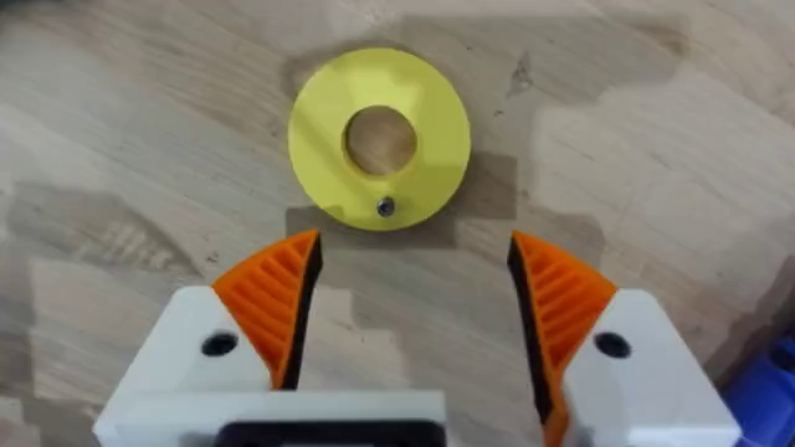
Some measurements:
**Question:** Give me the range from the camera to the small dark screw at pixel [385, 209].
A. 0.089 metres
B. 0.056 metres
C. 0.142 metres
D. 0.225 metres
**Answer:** D.

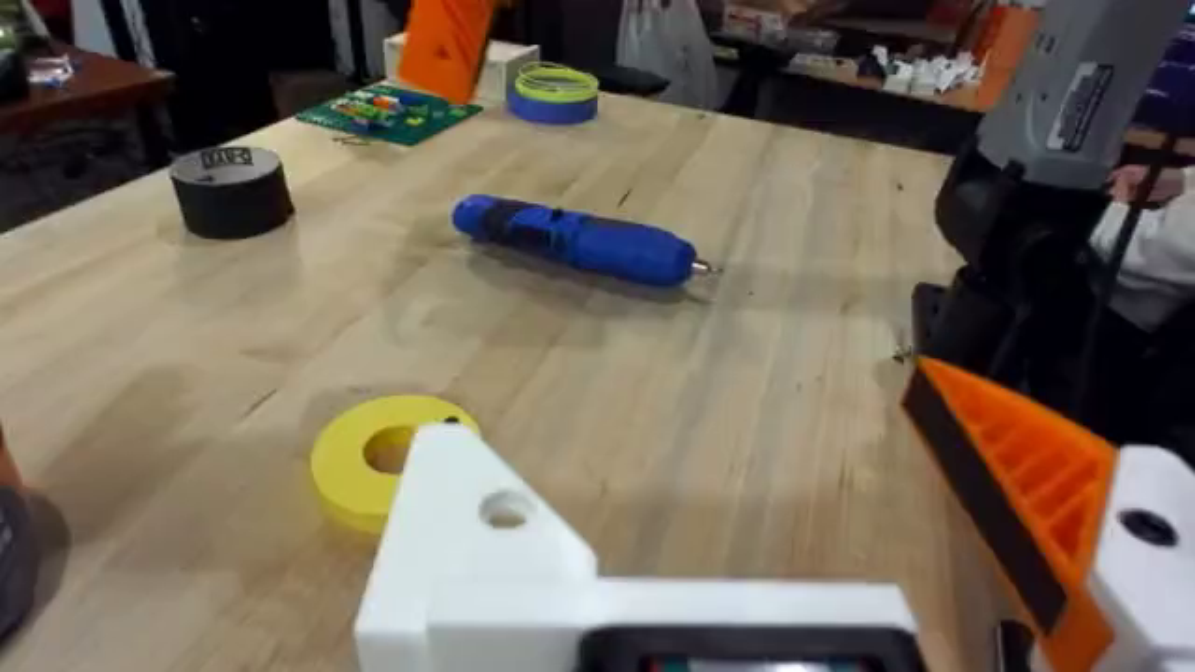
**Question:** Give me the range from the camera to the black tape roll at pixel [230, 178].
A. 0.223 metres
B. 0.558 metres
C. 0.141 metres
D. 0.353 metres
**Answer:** B.

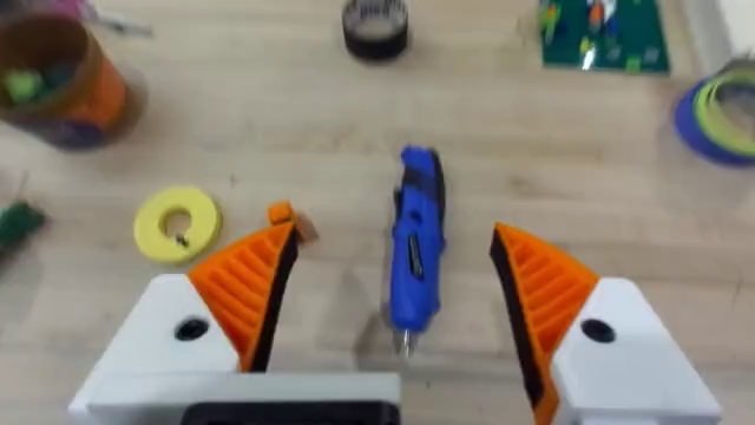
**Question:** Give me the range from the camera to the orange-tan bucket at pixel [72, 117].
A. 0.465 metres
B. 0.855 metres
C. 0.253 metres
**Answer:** A.

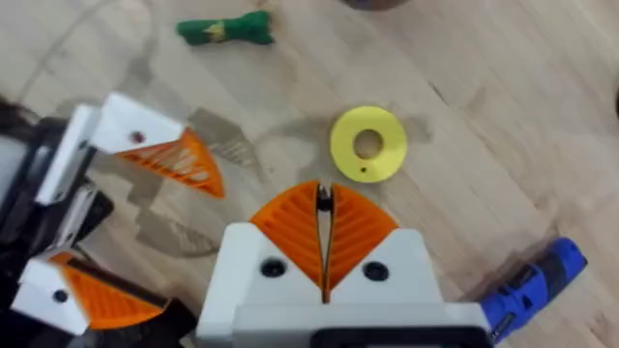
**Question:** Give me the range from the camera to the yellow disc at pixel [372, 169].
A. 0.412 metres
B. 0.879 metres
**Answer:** A.

